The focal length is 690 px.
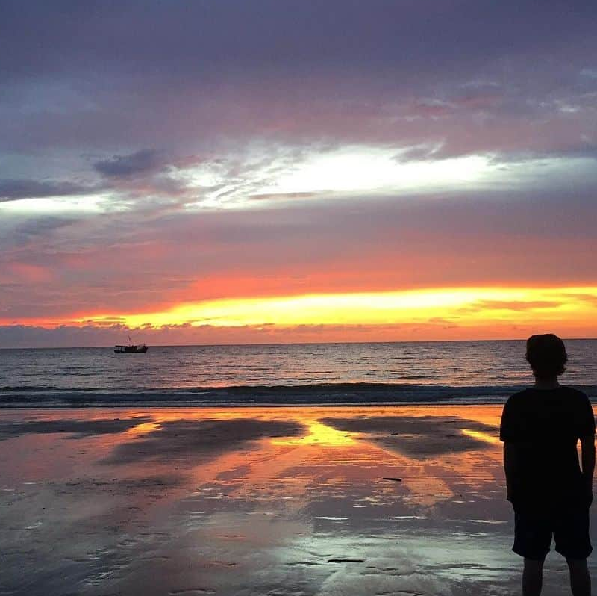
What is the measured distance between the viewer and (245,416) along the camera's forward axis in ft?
71.9

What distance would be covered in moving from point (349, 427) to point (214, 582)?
12.4 meters

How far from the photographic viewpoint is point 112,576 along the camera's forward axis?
6.02 metres

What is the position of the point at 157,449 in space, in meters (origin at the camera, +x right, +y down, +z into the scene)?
(-2.93, 3.14, 14.18)

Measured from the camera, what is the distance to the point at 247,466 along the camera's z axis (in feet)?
39.1

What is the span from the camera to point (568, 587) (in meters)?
5.56

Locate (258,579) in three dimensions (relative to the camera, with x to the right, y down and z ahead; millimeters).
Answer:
(-345, 2441, 5883)

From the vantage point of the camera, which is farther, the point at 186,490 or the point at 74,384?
the point at 74,384

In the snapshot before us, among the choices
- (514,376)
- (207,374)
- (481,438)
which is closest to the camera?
(481,438)

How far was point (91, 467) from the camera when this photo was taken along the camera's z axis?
12.0 metres

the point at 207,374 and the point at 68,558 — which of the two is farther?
the point at 207,374

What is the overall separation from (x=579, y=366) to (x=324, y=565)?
2647 inches

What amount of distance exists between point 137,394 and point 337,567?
30563mm

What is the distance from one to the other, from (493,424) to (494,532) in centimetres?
1128

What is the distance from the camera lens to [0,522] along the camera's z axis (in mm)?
8097

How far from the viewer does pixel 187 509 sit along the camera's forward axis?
863cm

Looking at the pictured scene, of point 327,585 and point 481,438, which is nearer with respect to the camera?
point 327,585

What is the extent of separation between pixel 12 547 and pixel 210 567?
7.59 feet

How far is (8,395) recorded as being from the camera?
37096 mm

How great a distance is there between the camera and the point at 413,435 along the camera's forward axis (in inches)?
637

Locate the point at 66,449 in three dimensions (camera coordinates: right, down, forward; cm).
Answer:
(-488, 319, 1436)

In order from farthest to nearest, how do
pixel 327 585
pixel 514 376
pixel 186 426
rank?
pixel 514 376 → pixel 186 426 → pixel 327 585

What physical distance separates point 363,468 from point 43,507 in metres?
5.14
